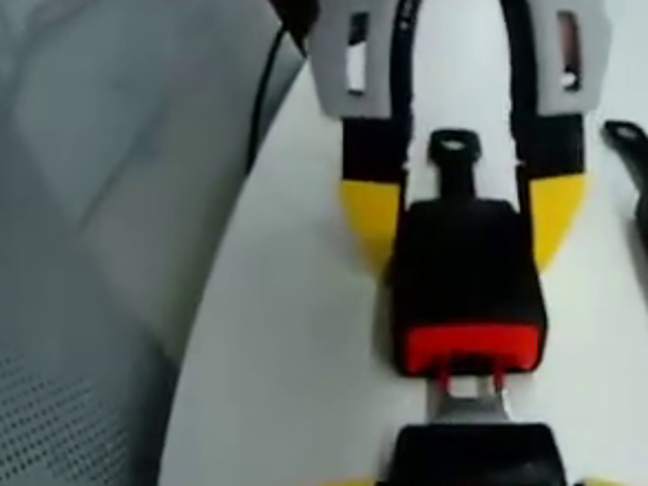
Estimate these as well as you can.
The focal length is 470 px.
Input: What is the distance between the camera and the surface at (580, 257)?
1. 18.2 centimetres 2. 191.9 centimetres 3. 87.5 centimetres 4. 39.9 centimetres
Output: 1
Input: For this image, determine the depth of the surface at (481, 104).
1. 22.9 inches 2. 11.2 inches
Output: 2
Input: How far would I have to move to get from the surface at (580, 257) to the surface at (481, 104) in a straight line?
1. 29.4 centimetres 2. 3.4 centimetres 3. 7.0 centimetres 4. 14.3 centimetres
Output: 4
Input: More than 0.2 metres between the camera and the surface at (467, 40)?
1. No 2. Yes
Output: 2
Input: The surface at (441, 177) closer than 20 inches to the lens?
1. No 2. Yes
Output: 2
